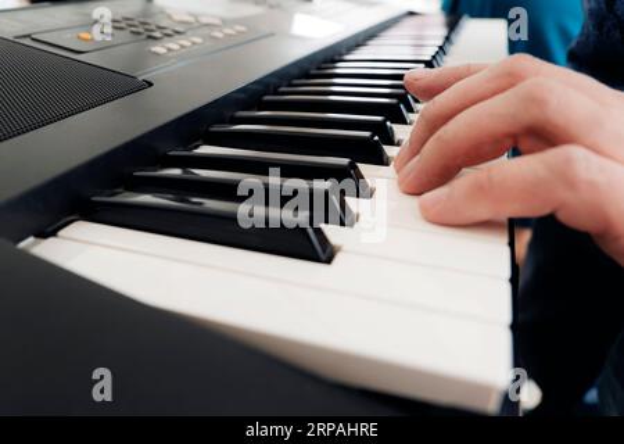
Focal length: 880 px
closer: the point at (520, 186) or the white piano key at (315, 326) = the white piano key at (315, 326)
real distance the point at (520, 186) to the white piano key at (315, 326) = 8.1 centimetres
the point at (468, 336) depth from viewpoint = 22.4 centimetres
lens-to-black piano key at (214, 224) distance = 26.7 centimetres
